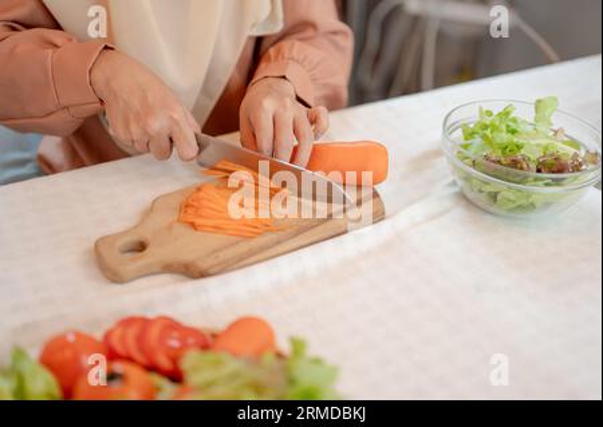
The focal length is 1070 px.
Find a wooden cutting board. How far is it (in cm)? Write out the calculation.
Pixel: (208, 246)
Edges: (98, 254), (382, 217)
Apparent size = √((382 − 98)² + (254 − 217)²) = 286 px
Actual size ≈ 30.9 cm
Depth = focal length × actual size / apparent size = 1070 × 30.9 / 286 = 115.6 cm
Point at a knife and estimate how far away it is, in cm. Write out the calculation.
Pixel: (253, 159)
Edges: (197, 142), (353, 202)
Apparent size = √((353 − 197)² + (202 − 142)²) = 167 px
Actual size ≈ 19.2 cm
Depth = focal length × actual size / apparent size = 1070 × 19.2 / 167 = 123.0 cm
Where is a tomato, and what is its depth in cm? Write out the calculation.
Pixel: (118, 384)
Edges: (74, 390), (152, 380)
Apparent size = √((152 − 74)² + (390 − 380)²) = 79 px
Actual size ≈ 7.0 cm
Depth = focal length × actual size / apparent size = 1070 × 7.0 / 79 = 94.8 cm
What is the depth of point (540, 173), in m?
1.160
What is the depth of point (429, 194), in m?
1.246
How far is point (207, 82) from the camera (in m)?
1.463
